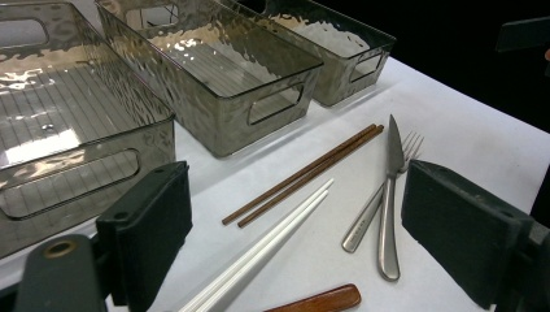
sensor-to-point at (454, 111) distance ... 46.6 centimetres.
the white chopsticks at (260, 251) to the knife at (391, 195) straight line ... 14.6 centimetres.
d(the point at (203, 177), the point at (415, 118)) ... 33.3 centimetres.
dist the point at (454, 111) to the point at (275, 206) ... 38.2 centimetres.
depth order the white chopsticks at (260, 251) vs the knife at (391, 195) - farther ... The knife.
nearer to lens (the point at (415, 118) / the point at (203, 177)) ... The point at (203, 177).
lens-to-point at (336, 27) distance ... 49.5 centimetres.
